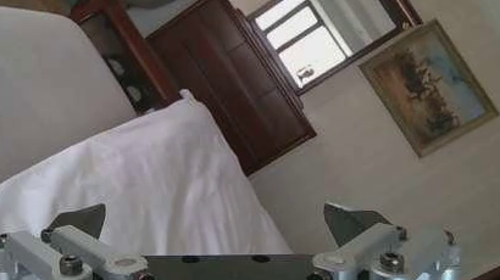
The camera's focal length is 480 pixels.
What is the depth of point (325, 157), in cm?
356.5
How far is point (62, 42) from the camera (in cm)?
142.3
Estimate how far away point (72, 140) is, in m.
1.129
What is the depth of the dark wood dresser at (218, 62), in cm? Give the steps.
Physical span ≈ 112.4 cm
Edges: (184, 13), (282, 152)
Span in the image = sqrt((282 - 184)^2 + (152 - 13)^2) = 170 px
Distance from the camera = focal length * physical span / span in the image = 480 * 112.4 / 170 = 317.4 cm
